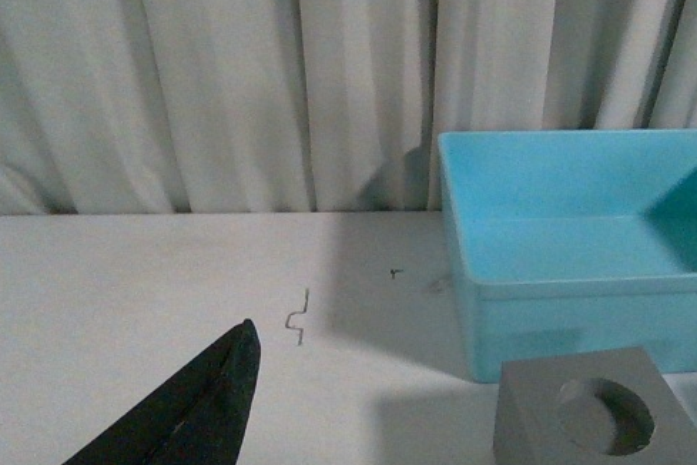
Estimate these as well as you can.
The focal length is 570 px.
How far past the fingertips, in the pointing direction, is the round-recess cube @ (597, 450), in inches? 4.4 in in the pointing direction.
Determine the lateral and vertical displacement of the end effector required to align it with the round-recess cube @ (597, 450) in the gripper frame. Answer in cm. Move the gripper 7.9 cm right and 18.2 cm down.
